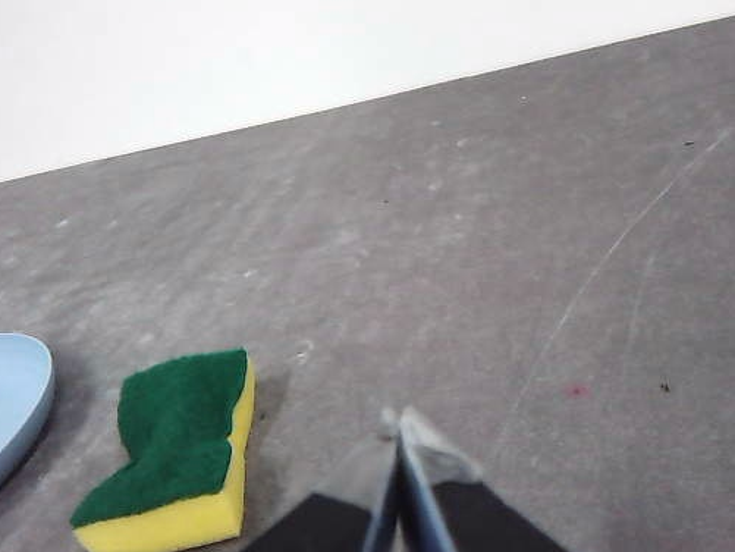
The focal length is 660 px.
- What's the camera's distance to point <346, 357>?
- 369 millimeters
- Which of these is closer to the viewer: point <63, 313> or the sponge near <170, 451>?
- the sponge near <170, 451>
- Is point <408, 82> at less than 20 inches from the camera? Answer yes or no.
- no
